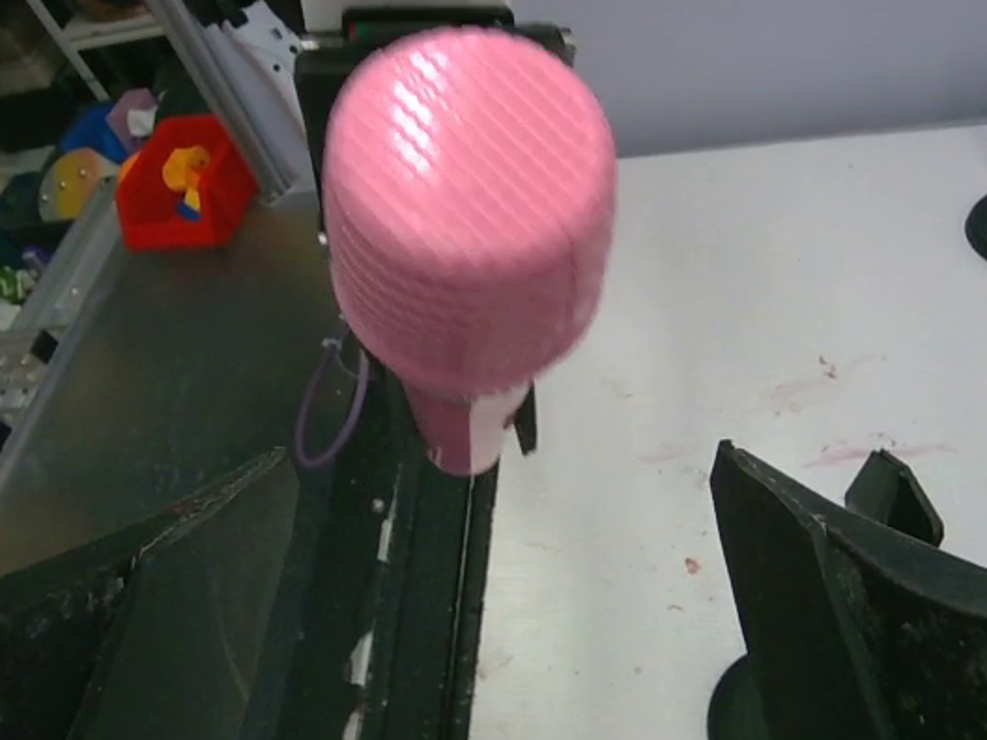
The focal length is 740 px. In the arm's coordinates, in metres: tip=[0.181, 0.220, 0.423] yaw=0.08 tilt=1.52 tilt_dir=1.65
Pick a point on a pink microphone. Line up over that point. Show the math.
Pink microphone: at (468, 176)
Spot straight below the gripper: (504, 465)
Offset right in the image ≈ 0.011 m, ignoring height (the point only appears left of the landing spot because of the viewpoint)
Offset up in the image ≈ -0.002 m
Image right, in the arm's axes = (cos(yaw), sin(yaw)) = (cos(0.08), sin(0.08)) = (0.997, 0.080)
Image up, in the arm's axes = (-sin(yaw), cos(yaw)) = (-0.080, 0.997)
Move = offset right · image right + offset up · image up = 0.011 · (0.997, 0.080) + (-0.002) · (-0.080, 0.997) = (0.011, -0.001) m
New position = tip + move = (0.181, 0.220) + (0.011, -0.001) = (0.192, 0.219) m
Length of the move = √(0.011² + (-0.001)²) = 0.011 m
Already lined up (within 0.02 m)? 0.011 < 0.02, so yes
